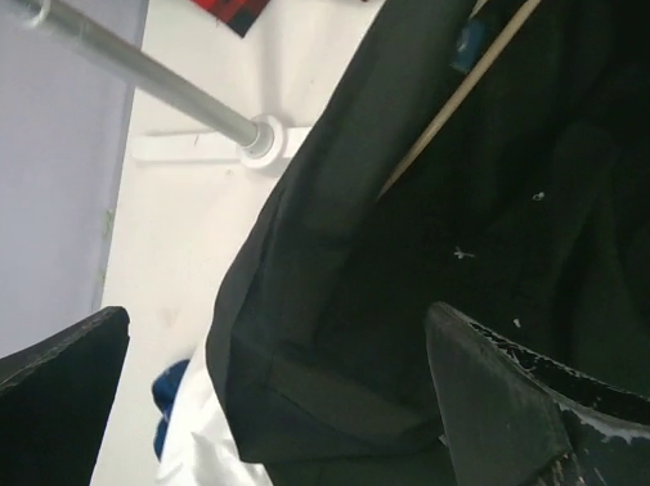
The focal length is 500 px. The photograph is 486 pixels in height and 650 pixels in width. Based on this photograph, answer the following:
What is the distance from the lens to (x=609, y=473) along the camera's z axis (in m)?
0.07

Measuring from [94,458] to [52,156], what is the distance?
54.5cm

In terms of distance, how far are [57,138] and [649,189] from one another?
585 mm

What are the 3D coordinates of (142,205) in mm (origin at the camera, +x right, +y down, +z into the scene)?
(-217, -45, 584)

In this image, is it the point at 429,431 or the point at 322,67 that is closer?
the point at 429,431

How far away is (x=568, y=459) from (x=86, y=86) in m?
0.66

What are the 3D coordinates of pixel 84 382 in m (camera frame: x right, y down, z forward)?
(-0.056, 0.033, 0.114)

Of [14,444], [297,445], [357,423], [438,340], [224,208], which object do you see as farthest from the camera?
[224,208]

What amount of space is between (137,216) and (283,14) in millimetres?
284

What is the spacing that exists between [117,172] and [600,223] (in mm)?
547

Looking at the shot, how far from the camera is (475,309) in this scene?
297 millimetres

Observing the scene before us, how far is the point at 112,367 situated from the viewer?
132 mm

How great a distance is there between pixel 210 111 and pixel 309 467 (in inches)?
10.88

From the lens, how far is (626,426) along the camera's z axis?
0.206 feet

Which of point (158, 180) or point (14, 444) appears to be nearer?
point (14, 444)

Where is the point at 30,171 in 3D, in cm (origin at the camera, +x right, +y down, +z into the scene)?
(-33.6, -8.1, 55.1)

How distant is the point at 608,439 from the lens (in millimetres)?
65

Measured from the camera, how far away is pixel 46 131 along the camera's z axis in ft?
1.85

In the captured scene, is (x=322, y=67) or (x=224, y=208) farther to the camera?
(x=224, y=208)

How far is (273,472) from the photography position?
32.8 centimetres

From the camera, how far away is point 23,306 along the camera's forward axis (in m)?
0.56

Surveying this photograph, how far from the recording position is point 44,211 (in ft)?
1.87

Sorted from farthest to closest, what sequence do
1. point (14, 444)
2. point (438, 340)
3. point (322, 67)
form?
point (322, 67) → point (438, 340) → point (14, 444)
